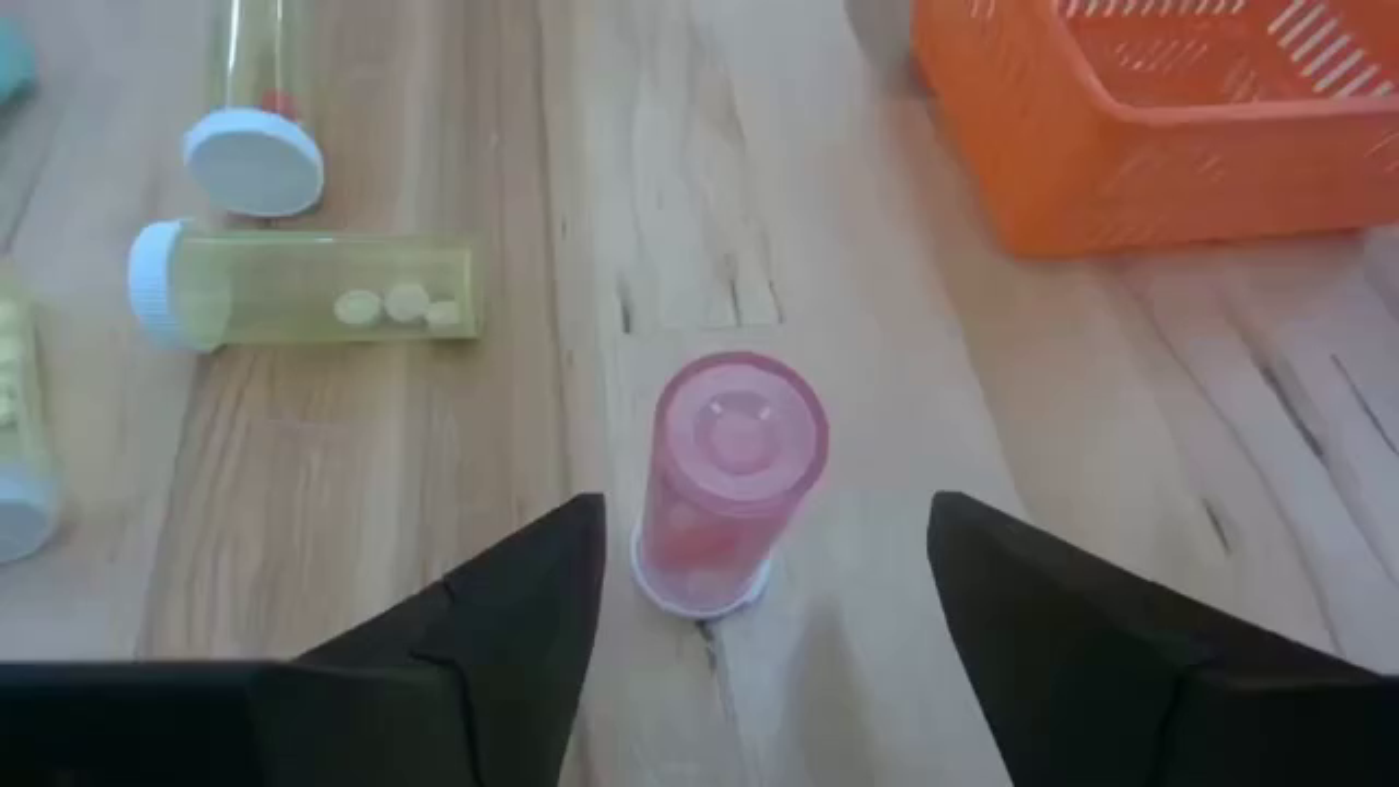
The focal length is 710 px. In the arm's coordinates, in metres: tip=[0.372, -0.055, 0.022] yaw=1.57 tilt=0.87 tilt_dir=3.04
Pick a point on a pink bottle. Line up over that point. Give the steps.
Pink bottle: at (729, 482)
Going straight down, the gripper lands at: (770, 517)
Offset right in the image: about -0.009 m
Offset up in the image: about -0.002 m
Image right, in the arm's axes = (cos(yaw), sin(yaw)) = (cos(1.57), sin(1.57)) = (0.001, 1.000)
Image up, in the arm's axes = (-sin(yaw), cos(yaw)) = (-1.000, 0.001)
Move = offset right * image right + offset up * image up = -0.009 * (0.001, 1.000) + (-0.002) * (-1.000, 0.001) = (0.002, -0.009) m
Target = tip + move = (0.372, -0.055) + (0.002, -0.009) = (0.374, -0.064) m
Distance to move = sqrt(0.002^2 + (-0.009)^2) = 0.009 m
Lined up before moving (within 0.02 m)? 0.009 < 0.02, so yes
